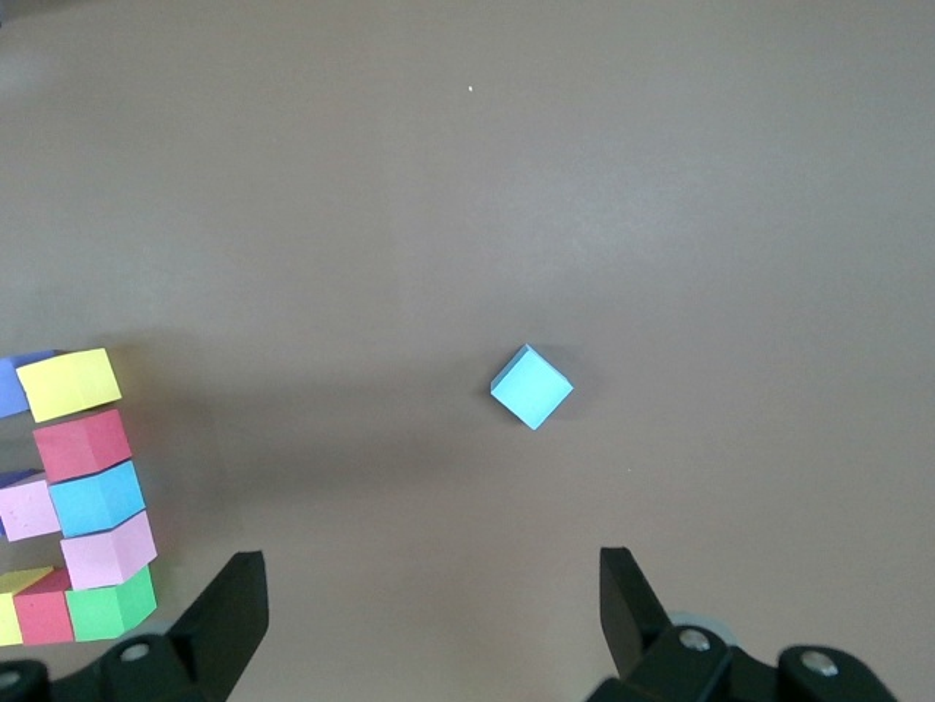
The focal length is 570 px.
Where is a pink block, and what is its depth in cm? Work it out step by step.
Position in the image: (89, 445)
Edge pixels: (76, 420), (90, 474)
Span in the image = √((90 − 76)² + (474 − 420)²) = 56 px
Real span ≈ 6.1 cm
Distance from the camera = focal length × real span ÷ span in the image = 570 × 6.1 ÷ 56 = 62.1 cm
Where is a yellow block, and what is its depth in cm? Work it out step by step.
Position in the image: (69, 383)
Edge pixels: (61, 356), (77, 411)
Span in the image = √((77 − 61)² + (411 − 356)²) = 57 px
Real span ≈ 6.0 cm
Distance from the camera = focal length × real span ÷ span in the image = 570 × 6.0 ÷ 57 = 60.0 cm
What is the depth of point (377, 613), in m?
0.679
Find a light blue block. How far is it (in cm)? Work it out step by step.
Position in the image: (531, 388)
Edge pixels: (505, 365), (555, 409)
Span in the image = √((555 − 505)² + (409 − 365)²) = 67 px
Real span ≈ 6.6 cm
Distance from the camera = focal length × real span ÷ span in the image = 570 × 6.6 ÷ 67 = 56.1 cm
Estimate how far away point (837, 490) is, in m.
0.628
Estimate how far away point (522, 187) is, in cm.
60.5
